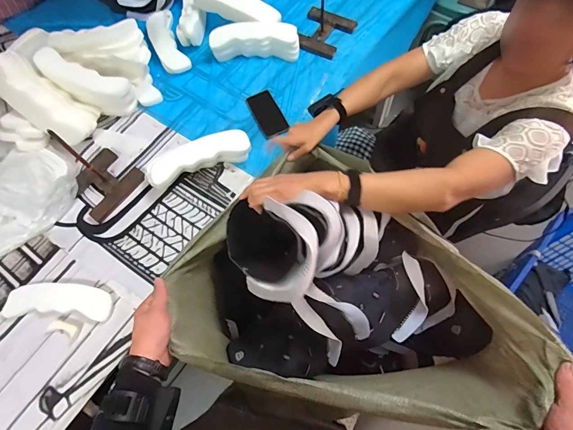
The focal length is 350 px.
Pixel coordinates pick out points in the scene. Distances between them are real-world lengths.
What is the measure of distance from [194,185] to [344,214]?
0.471 metres

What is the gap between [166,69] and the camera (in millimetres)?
1124

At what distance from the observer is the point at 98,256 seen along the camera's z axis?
896 millimetres

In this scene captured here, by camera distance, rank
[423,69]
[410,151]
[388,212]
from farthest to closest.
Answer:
1. [410,151]
2. [423,69]
3. [388,212]

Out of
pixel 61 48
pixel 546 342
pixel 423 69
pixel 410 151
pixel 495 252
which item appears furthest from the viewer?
pixel 495 252

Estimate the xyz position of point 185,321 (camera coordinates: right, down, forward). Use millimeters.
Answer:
(-171, 179, 593)

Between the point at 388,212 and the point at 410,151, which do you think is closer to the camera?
the point at 388,212

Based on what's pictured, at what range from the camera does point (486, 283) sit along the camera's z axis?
1.921 feet

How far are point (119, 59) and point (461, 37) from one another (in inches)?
36.43

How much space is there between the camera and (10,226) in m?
0.895

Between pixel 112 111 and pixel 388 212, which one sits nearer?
pixel 388 212

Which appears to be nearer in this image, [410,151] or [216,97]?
[216,97]

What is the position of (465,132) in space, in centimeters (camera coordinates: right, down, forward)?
(41.2, -19.1, 81.0)

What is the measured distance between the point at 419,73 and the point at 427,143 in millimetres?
174

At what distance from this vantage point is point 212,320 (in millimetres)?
723

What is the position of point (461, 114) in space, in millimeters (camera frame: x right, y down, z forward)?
(416, -239, 835)

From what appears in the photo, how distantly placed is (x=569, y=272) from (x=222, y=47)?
154.9cm

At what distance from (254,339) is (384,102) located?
4.840 feet

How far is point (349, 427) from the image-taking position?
132.3 cm

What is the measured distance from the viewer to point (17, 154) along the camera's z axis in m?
0.944

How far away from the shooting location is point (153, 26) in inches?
45.76

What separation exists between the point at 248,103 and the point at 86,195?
52.2 centimetres

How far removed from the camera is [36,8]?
50.67 inches
